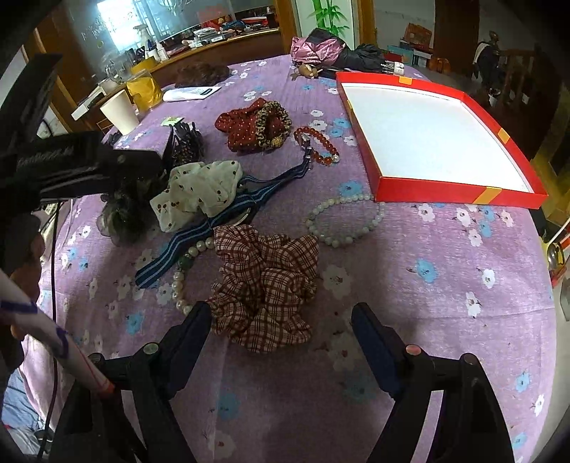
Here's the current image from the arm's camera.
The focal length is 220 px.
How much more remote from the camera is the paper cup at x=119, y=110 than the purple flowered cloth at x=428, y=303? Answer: about 0.19 meters
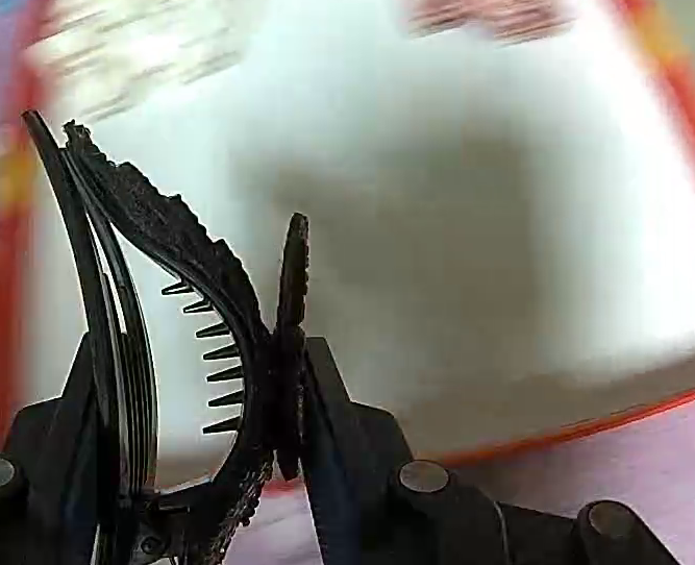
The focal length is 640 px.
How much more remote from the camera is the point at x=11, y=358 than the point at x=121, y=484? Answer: about 0.13 meters
